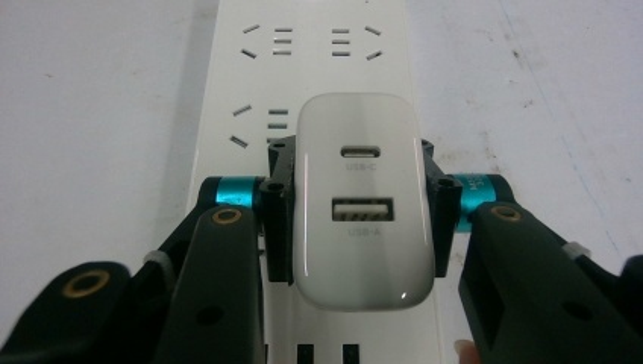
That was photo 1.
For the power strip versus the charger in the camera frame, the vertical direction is up.
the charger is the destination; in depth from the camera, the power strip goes closer
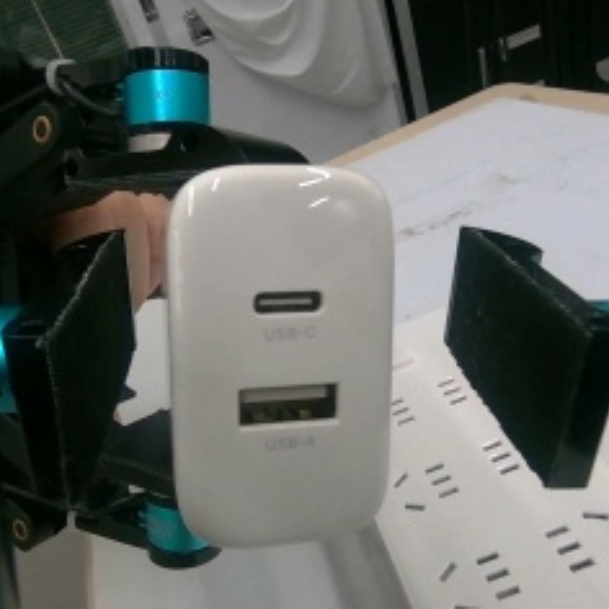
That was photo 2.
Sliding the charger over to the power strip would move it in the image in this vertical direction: down.
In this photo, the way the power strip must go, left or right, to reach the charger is left.
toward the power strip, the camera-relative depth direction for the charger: farther
